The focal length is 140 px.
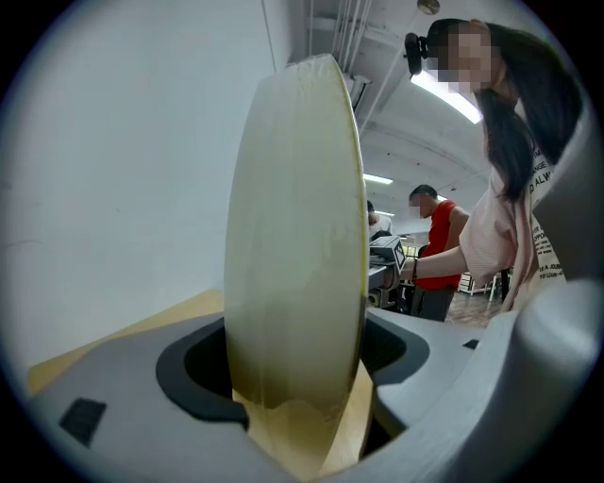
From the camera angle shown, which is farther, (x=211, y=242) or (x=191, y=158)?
(x=211, y=242)

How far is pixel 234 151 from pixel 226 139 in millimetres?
83

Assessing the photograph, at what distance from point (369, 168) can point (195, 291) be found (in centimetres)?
449.2

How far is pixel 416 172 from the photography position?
3.117m

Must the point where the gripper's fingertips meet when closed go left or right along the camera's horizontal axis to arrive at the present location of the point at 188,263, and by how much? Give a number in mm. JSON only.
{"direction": "left", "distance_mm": 367}

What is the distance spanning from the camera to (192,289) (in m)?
0.401

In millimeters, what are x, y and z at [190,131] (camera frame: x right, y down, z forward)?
(-301, -294, 266)

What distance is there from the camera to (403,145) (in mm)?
2350

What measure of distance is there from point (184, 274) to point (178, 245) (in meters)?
0.096

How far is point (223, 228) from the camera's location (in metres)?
0.556

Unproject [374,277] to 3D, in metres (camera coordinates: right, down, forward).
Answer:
(0.124, 0.064, 0.226)

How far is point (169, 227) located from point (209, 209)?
0.177m

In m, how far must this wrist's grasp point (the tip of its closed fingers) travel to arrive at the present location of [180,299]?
0.472

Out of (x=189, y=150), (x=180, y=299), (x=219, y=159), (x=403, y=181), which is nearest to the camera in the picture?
(x=189, y=150)

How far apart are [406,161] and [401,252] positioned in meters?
4.067

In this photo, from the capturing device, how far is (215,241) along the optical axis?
0.517 metres

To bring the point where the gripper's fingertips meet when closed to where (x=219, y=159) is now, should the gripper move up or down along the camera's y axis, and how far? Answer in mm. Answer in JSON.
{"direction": "up", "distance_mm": 350}

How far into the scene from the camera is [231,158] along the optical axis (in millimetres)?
511

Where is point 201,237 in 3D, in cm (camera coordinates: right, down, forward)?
(-34.6, -1.2, 43.0)

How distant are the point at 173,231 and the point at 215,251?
22.8cm

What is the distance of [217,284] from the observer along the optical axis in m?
0.556

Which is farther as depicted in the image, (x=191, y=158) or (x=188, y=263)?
(x=188, y=263)

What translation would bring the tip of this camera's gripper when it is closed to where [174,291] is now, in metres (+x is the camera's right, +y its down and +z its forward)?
(-0.380, 0.096, 0.207)

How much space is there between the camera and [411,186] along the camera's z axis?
12.666ft

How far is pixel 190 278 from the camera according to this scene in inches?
15.30

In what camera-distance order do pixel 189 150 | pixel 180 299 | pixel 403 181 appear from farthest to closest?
pixel 403 181
pixel 180 299
pixel 189 150

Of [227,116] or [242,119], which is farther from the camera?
[242,119]
